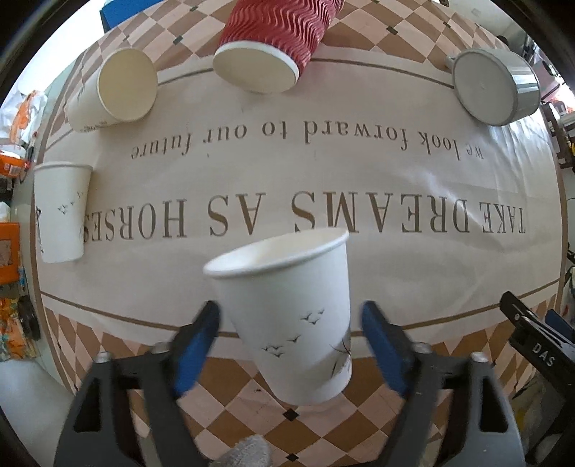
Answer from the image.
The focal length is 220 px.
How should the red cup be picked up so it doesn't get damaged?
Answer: Grip its sides gently
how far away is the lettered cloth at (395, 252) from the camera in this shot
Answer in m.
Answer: 0.15
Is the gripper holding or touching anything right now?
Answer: It doesn't seem to be holding anything, though a white cup is between its open jaws.
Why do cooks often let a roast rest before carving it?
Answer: Resting helps the meat hold on to its juices when it is cut.
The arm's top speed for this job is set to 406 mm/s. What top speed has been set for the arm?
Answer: 406 mm/s
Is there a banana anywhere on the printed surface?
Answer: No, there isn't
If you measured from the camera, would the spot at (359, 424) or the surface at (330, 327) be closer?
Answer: surface at (330, 327)
